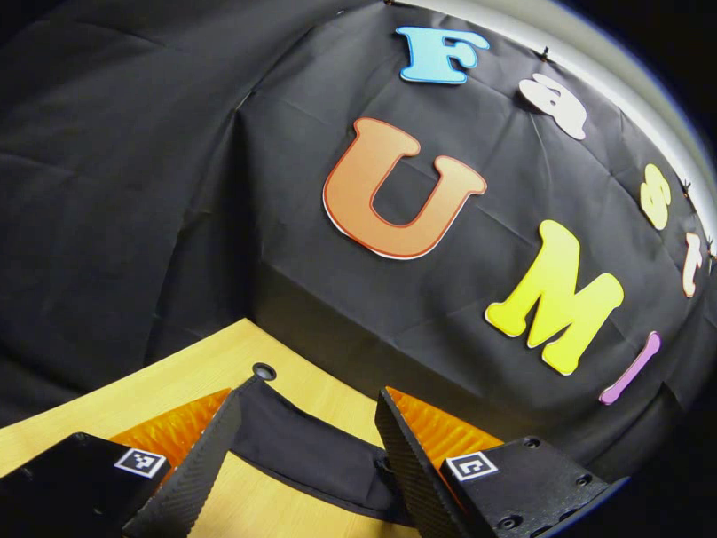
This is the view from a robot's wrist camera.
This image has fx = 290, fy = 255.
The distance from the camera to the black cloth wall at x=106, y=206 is 39.5 centimetres.
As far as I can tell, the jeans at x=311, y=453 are 34.6 centimetres from the camera.
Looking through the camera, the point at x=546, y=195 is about 52.8 centimetres away.
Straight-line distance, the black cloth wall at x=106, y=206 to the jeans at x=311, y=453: 65.4 centimetres.
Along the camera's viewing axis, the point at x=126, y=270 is 49.6 centimetres out.
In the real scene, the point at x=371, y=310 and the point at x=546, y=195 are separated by 50.2 centimetres, point to point.
